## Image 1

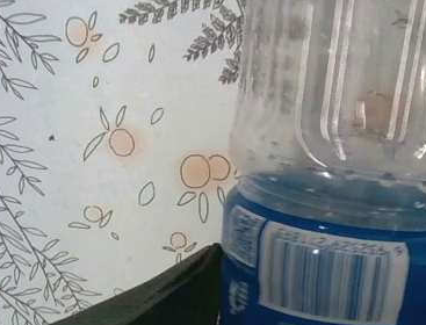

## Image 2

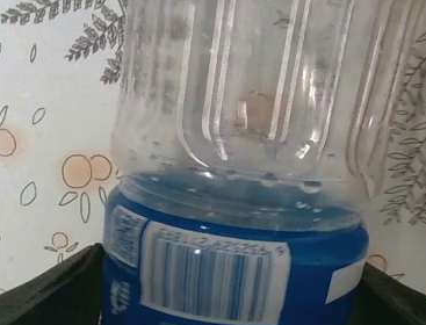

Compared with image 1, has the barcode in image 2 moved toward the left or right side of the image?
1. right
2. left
2.
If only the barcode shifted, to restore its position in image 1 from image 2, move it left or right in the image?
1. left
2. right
2.
